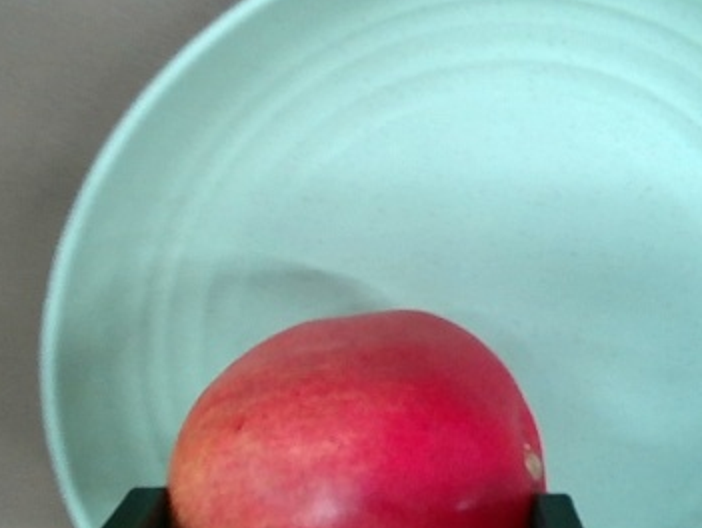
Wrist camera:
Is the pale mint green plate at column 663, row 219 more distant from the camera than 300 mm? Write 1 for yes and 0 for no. 0
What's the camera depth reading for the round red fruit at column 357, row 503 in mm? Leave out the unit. 132
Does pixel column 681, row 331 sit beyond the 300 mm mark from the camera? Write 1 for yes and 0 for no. 0
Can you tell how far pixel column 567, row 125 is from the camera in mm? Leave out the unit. 191
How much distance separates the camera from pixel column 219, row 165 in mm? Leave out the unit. 188
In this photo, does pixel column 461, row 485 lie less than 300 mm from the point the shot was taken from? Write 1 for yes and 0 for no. 1
